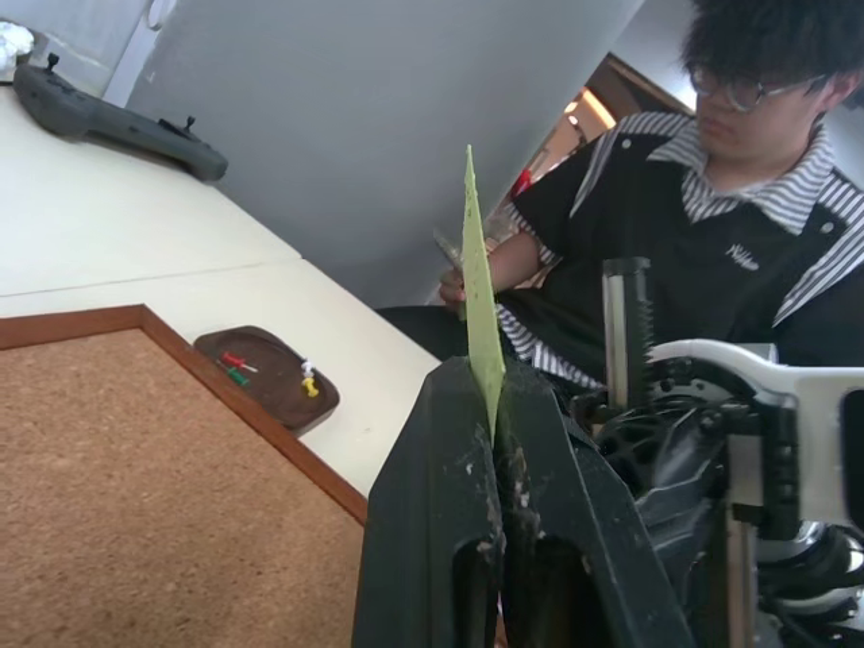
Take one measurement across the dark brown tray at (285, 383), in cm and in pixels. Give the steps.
True size ≈ 9.1 cm
Edges: (226, 331), (324, 418)
Apparent size = √((324 − 226)² + (418 − 331)²) = 131 px
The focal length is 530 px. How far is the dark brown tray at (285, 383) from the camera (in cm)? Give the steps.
Distance = focal length × true size / apparent size = 530 × 9.1 / 131 = 36.8 cm
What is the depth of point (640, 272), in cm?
16.6
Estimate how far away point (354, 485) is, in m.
0.325
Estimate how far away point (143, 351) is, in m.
0.287
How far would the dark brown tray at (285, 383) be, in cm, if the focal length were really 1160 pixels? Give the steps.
Distance = focal length × true size / apparent size = 1160 × 9.1 / 131 = 80.6 cm
